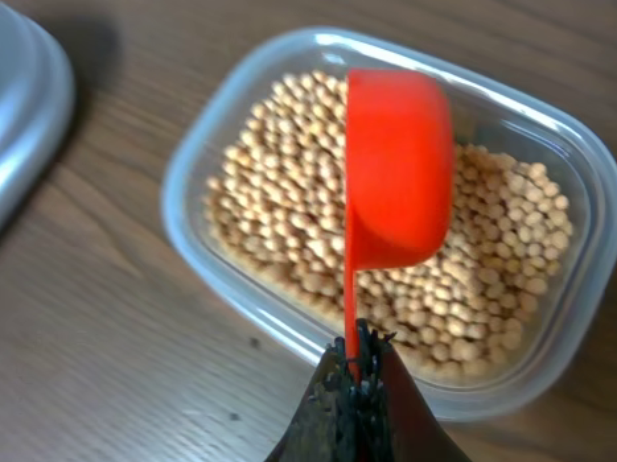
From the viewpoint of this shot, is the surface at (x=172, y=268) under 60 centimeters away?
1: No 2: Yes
2: Yes
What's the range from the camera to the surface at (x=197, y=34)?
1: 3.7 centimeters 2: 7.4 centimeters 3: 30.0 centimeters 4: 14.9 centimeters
3: 30.0 centimeters
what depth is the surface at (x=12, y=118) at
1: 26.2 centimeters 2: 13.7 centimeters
1: 26.2 centimeters
